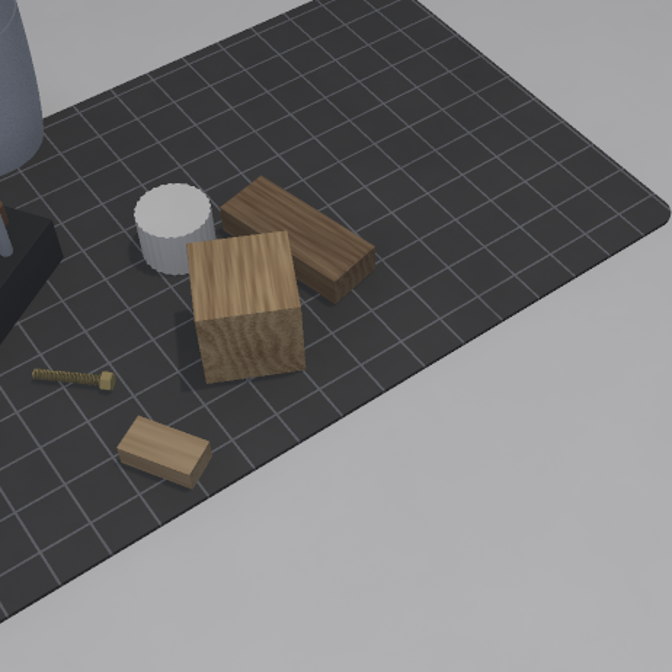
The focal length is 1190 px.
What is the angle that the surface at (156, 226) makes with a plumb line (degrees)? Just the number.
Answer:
89
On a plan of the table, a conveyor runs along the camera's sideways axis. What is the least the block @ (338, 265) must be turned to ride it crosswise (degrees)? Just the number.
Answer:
47
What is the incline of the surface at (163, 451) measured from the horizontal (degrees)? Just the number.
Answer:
0
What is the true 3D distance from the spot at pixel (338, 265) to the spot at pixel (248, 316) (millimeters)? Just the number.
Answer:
81
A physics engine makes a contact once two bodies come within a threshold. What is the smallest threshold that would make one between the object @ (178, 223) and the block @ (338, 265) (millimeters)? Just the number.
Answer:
6
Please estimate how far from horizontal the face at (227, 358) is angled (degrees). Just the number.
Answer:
90
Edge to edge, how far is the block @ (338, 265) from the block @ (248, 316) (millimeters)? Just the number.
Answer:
10
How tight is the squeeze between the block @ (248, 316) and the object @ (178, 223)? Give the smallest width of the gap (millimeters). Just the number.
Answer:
27
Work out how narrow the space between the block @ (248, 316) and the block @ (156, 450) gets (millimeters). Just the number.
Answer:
39
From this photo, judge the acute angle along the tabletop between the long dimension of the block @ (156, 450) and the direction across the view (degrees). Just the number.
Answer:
24
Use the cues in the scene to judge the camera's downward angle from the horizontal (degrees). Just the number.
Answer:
52
